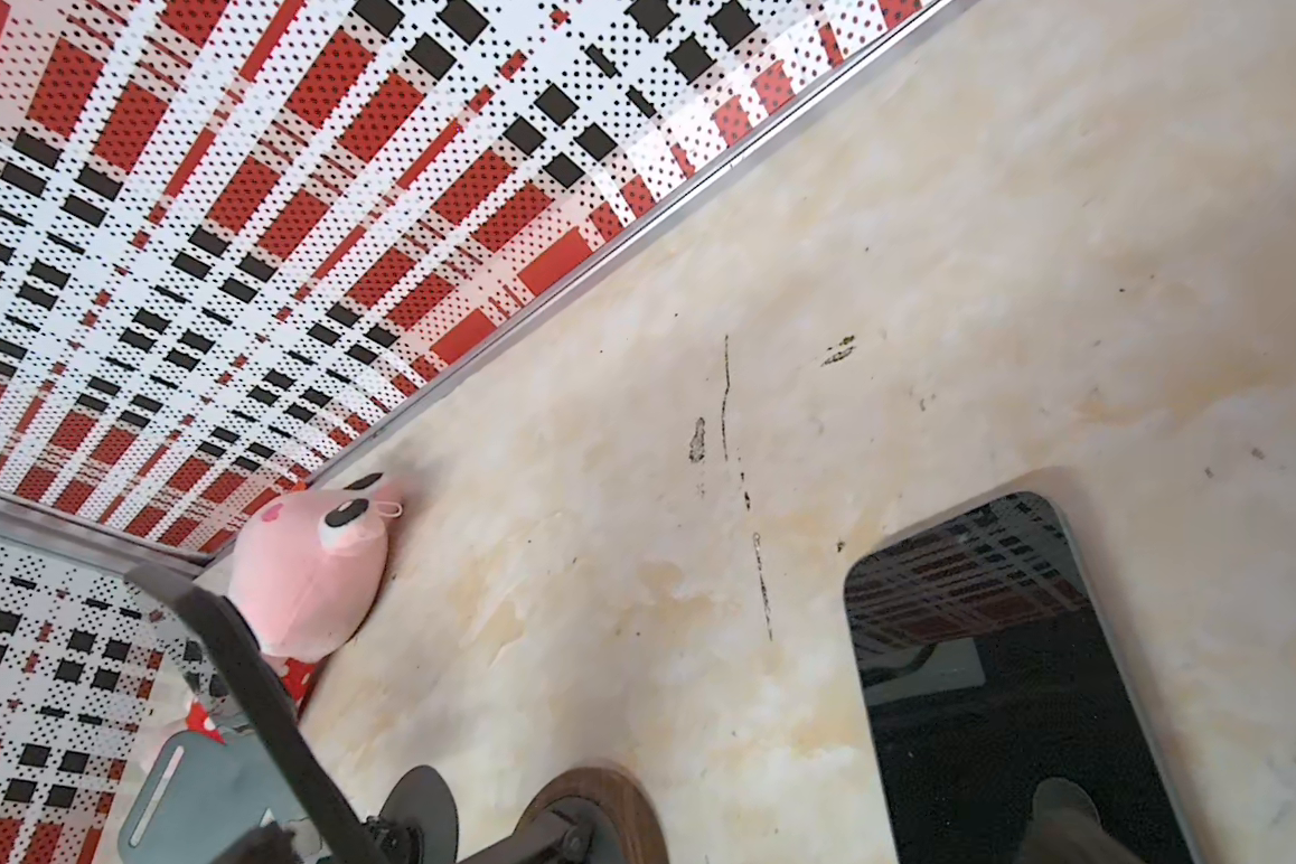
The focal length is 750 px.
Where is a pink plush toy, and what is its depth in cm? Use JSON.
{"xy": [308, 556], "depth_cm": 45.1}
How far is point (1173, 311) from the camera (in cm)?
22.2
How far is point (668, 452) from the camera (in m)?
0.355
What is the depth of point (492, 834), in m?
0.335
